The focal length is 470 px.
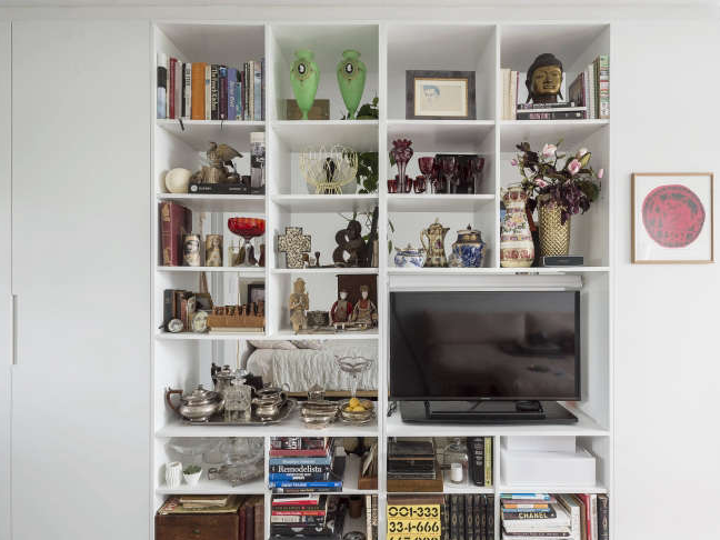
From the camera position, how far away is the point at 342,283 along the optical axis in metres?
2.47

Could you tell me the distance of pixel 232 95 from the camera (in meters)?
2.24

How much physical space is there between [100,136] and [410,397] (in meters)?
1.90

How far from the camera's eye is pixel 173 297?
2290mm

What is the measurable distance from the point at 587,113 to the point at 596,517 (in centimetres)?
186

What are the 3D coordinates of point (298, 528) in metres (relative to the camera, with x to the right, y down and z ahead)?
(-0.28, 1.18, 2.15)

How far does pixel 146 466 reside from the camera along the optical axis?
218 cm

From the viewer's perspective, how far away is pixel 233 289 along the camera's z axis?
249cm

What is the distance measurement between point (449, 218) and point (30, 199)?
206cm

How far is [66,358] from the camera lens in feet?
7.23

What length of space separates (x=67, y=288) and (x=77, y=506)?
100cm

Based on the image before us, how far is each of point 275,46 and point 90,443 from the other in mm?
2050

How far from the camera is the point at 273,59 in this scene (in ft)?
7.42

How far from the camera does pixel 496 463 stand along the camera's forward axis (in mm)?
2156

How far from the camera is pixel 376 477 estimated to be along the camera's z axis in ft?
7.19

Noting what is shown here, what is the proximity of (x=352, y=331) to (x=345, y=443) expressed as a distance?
0.69 m

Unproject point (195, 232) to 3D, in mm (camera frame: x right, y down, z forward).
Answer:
(-872, -197, 2519)

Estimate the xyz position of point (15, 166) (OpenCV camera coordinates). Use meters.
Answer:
(-1.59, -0.48, 2.22)
